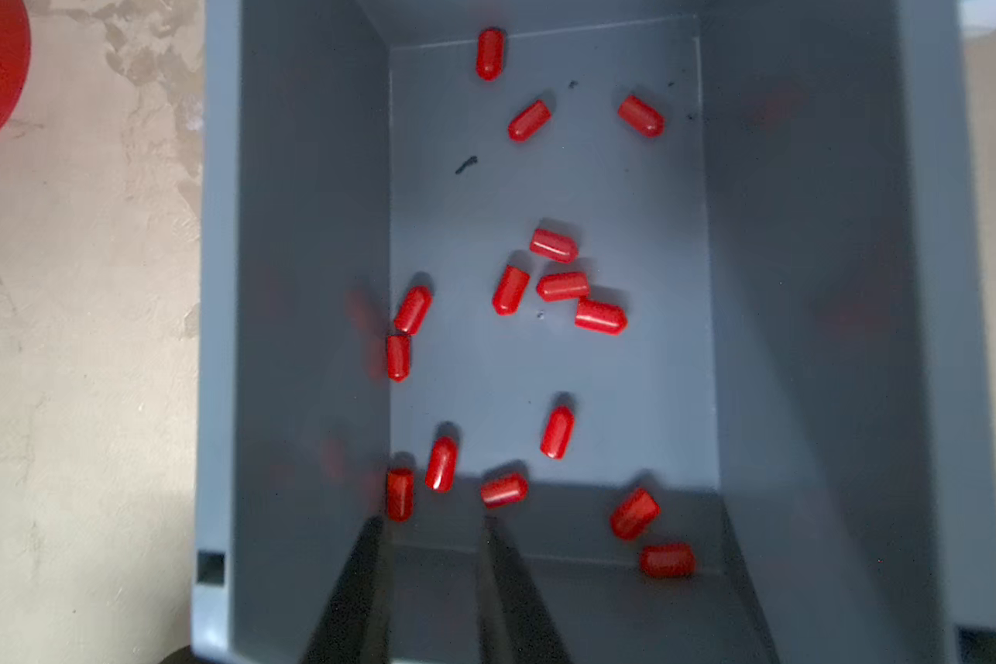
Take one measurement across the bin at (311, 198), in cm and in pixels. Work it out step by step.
Actual span ≈ 15.6 cm
Edges: (202, 260), (977, 260)
Span in the image = 977 - 202 = 775 px
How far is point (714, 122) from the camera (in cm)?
19.9
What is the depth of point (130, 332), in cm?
26.3
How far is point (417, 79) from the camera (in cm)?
23.7
